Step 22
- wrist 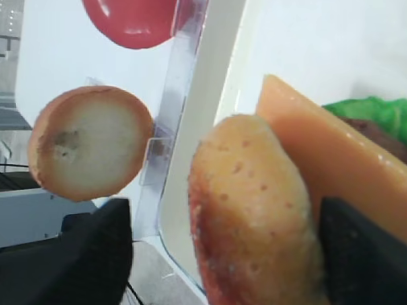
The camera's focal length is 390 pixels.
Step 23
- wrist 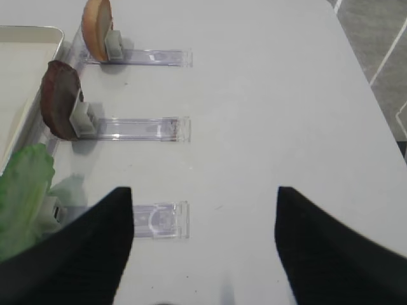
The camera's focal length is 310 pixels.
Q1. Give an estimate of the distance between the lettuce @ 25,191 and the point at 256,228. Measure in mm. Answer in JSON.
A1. {"value_mm": 223}

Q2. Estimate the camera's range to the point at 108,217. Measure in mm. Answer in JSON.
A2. {"value_mm": 93}

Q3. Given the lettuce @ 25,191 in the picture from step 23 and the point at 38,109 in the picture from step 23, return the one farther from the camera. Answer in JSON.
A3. {"value": "point at 38,109 in the picture from step 23"}

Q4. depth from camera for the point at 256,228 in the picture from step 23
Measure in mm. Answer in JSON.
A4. {"value_mm": 331}

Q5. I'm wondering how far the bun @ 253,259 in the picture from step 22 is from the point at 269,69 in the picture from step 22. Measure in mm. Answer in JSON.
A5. {"value_mm": 165}

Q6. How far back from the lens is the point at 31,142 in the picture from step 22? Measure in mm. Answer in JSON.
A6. {"value_mm": 283}

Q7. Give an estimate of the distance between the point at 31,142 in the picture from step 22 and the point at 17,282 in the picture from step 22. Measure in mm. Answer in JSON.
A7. {"value_mm": 227}

